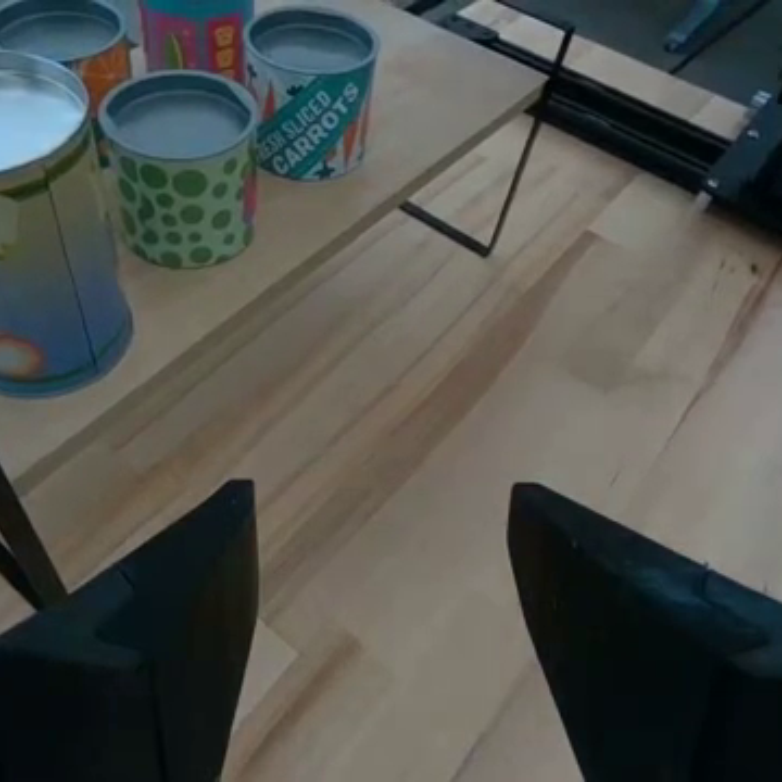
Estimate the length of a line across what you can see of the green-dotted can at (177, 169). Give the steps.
Actual span ≈ 8.1 cm
Edges: (177, 72), (177, 268)
Span in the image = 268 - 72 = 196 px
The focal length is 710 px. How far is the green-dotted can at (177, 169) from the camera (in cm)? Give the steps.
Depth = focal length · actual span / span in the image = 710 · 8.1 / 196 = 29.3 cm
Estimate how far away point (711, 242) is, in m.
0.59
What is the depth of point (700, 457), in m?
0.46
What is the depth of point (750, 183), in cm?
59.6
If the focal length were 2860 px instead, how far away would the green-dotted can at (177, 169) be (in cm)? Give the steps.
Depth = focal length · actual span / span in the image = 2860 · 8.1 / 196 = 118.2 cm
